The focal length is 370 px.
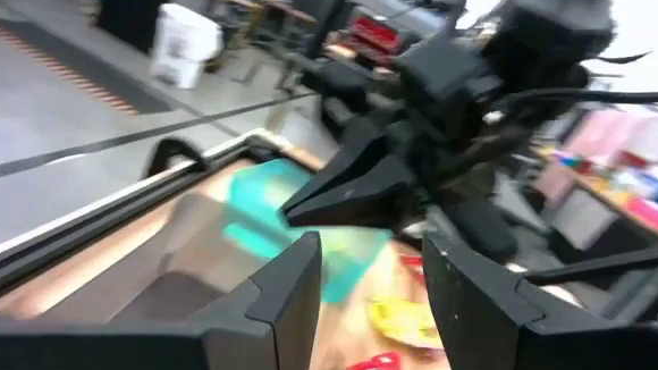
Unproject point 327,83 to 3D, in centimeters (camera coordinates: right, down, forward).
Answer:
(-0.4, -25.6, 92.5)

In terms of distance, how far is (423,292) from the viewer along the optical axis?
0.507m

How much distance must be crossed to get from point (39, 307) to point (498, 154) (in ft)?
1.100

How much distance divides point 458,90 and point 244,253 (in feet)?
0.777

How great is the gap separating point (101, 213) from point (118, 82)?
298.8cm

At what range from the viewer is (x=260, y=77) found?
4.642 metres

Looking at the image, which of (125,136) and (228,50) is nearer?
(125,136)

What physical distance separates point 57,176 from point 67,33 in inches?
88.84

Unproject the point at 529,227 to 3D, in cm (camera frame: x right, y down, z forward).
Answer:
(49.8, 10.6, 89.4)

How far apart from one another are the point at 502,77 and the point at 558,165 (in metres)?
2.941

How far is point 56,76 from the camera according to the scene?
8.162 feet

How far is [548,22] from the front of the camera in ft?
0.652

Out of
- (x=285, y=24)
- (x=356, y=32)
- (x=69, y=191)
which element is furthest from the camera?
(x=356, y=32)

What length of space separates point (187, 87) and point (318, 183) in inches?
139.34

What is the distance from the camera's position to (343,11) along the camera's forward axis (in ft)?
3.050

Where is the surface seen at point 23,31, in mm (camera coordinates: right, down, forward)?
(-2352, -1184, 2869)

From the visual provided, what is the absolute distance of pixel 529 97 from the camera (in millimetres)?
229

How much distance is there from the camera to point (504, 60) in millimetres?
227

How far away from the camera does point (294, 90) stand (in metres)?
1.011

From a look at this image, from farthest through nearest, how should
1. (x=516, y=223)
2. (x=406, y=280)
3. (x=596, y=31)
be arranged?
(x=516, y=223)
(x=406, y=280)
(x=596, y=31)

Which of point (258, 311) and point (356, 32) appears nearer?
point (258, 311)

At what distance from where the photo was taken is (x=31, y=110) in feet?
6.678

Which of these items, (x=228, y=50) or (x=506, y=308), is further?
(x=228, y=50)
